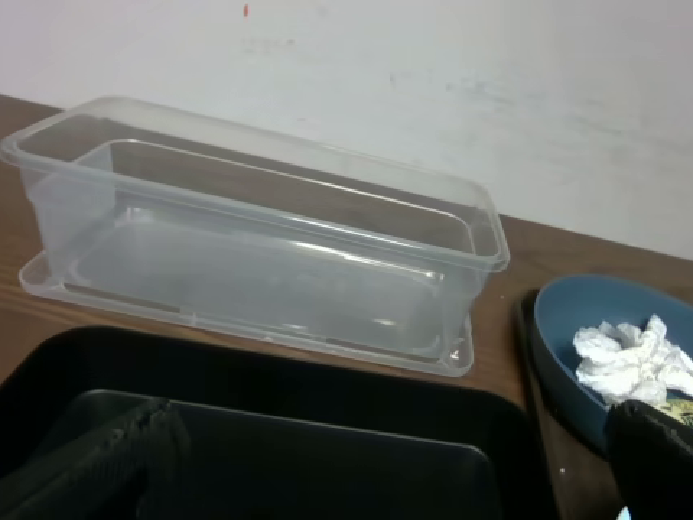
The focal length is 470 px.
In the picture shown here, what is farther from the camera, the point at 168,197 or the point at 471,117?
the point at 471,117

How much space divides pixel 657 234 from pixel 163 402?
0.620m

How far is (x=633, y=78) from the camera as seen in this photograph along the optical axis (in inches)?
19.67

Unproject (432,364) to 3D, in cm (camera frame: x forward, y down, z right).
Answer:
(34.3, 7.7, 6.4)

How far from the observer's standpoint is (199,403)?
0.933 feet

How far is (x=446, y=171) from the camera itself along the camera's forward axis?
0.588 metres

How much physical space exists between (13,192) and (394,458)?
40.4cm

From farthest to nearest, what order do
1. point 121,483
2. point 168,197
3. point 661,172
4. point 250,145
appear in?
point 661,172 → point 250,145 → point 168,197 → point 121,483

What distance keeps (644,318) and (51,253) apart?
1.543 ft

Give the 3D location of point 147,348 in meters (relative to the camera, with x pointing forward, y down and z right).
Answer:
(0.278, 0.050, -0.112)

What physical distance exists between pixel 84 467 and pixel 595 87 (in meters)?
0.591

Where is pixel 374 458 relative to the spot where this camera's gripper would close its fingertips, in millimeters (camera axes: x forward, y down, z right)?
(175, 81, 8)

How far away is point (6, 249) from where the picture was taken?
37.7cm

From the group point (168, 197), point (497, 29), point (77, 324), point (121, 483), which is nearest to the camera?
point (121, 483)

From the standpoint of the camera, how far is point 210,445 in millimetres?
262

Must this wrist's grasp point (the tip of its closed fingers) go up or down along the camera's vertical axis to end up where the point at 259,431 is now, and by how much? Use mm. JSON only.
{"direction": "down", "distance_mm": 64}

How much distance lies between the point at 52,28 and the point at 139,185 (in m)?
0.420

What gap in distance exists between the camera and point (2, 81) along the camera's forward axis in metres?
0.608

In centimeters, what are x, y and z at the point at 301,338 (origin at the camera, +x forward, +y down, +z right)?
(34.1, 5.6, -3.1)

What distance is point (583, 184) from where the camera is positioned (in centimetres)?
57.0

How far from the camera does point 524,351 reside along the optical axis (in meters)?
0.363

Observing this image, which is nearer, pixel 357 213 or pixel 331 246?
pixel 331 246

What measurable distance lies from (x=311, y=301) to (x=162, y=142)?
0.667ft

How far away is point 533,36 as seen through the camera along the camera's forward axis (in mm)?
495

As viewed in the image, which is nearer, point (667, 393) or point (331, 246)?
point (331, 246)

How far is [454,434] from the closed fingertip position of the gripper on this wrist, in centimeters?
21.2

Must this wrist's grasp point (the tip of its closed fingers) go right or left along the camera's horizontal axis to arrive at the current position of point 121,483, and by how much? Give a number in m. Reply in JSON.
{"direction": "left", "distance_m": 0.047}
